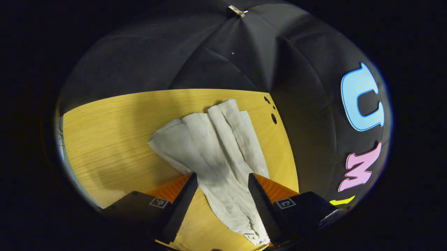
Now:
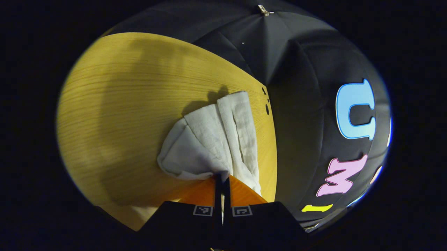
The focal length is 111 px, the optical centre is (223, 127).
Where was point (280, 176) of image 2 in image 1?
[301, 179]
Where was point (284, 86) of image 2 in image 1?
[287, 89]
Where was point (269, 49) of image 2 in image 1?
[260, 53]
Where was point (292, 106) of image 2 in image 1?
[299, 109]
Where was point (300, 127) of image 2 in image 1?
[312, 128]
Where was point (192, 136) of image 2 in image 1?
moved
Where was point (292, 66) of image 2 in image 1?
[289, 66]
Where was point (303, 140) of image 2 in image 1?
[317, 141]
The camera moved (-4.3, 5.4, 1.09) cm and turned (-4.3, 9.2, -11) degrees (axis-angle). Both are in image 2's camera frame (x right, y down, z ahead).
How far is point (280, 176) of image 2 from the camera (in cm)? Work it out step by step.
Match in image 1: (301, 179)
Lens distortion: too large to triangulate
Estimated depth ~ 63.8 cm
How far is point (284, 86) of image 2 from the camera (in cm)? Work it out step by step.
Match in image 1: (287, 89)
Lens distortion: too large to triangulate
Estimated depth ~ 51.5 cm
